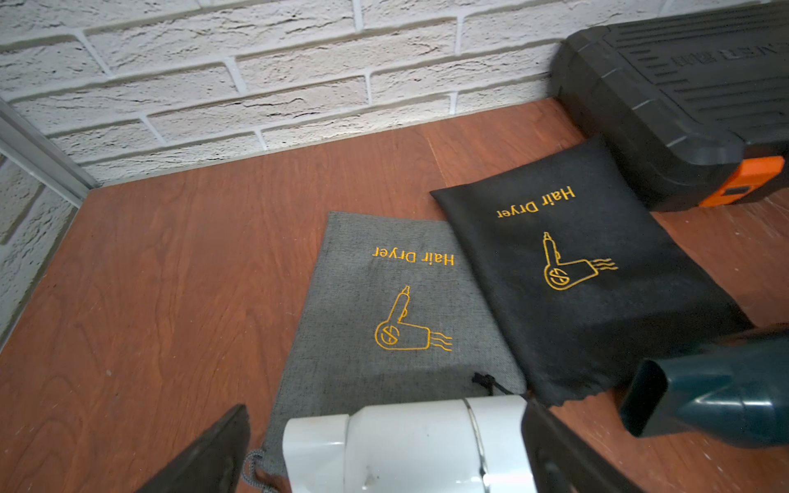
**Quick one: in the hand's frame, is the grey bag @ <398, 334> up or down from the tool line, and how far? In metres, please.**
The up/down offset of the grey bag @ <398, 334> from the tool axis, in gripper coordinates, is 0.094m down.

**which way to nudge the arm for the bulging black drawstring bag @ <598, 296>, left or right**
Easy: right.

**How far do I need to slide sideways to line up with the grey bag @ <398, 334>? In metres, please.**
0.010m to the right to line up with the grey bag @ <398, 334>.

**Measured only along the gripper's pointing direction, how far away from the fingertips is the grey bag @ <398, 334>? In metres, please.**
0.140m or so.

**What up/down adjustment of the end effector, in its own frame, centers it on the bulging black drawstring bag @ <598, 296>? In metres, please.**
The up/down move of the end effector in its own frame that lines it up with the bulging black drawstring bag @ <598, 296> is 0.067m down.

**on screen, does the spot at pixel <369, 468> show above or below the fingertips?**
In the picture, the spot at pixel <369, 468> is below the fingertips.

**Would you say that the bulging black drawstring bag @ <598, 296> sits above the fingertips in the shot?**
Yes.

